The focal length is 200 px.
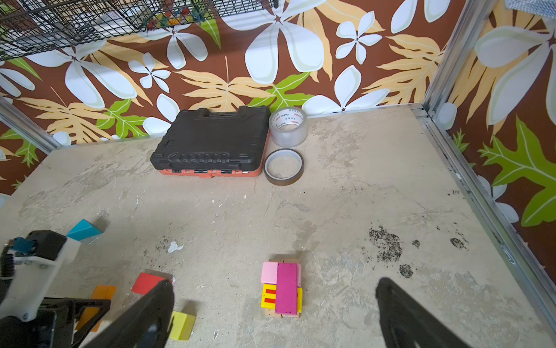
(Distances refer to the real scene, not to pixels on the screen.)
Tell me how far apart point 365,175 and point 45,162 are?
93.8 cm

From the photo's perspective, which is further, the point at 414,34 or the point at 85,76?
the point at 85,76

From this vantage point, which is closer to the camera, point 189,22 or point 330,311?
point 330,311

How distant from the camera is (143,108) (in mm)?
592

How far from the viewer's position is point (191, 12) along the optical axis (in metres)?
0.404

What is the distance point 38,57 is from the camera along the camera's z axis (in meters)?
0.485

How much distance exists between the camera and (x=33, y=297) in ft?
0.744

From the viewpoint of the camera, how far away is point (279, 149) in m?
0.483

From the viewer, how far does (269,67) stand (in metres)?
0.499

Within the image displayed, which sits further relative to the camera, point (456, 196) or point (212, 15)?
point (212, 15)

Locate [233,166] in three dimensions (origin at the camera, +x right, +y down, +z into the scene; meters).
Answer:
(-0.095, -0.015, 0.428)

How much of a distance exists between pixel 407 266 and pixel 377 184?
0.146 metres

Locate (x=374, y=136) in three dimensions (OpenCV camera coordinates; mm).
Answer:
(226, -82, 487)

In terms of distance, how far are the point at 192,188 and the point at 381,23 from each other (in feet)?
1.743

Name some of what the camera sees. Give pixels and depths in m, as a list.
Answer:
- tower [282,289]: 0.283 m

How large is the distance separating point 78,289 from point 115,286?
0.251ft

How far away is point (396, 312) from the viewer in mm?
77

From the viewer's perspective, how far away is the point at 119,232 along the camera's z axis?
43.1 centimetres
